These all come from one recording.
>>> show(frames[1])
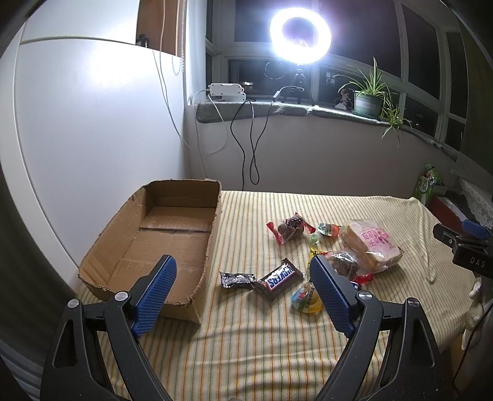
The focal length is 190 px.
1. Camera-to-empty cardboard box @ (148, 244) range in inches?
11.7
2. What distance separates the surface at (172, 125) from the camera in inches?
22.4
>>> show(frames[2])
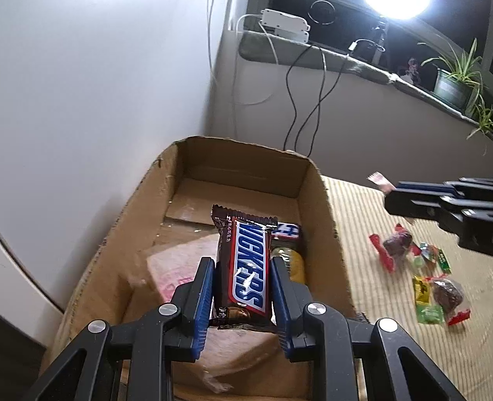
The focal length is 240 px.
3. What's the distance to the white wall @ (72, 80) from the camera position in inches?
5.0
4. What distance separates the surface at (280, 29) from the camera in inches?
21.4
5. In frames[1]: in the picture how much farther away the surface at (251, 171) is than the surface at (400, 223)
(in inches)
16.4
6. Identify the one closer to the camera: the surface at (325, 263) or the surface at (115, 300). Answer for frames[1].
surface at (115, 300)
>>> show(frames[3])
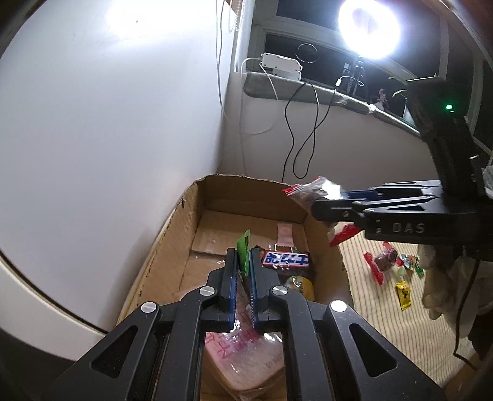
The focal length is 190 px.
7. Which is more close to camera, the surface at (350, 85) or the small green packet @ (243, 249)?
small green packet @ (243, 249)
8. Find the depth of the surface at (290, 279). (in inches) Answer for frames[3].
7.5
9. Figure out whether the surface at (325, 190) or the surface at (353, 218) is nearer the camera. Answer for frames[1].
surface at (353, 218)
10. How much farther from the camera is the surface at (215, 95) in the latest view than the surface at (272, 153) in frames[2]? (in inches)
5.0
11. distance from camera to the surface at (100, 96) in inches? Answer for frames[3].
3.9
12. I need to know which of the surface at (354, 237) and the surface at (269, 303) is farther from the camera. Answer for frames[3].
surface at (354, 237)
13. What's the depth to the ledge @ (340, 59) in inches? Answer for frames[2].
19.9
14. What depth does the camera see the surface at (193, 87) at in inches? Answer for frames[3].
10.8
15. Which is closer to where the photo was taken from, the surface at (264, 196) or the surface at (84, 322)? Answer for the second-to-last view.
surface at (84, 322)
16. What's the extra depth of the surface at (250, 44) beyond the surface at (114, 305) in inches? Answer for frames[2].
14.6
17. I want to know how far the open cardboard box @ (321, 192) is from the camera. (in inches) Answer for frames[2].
9.5
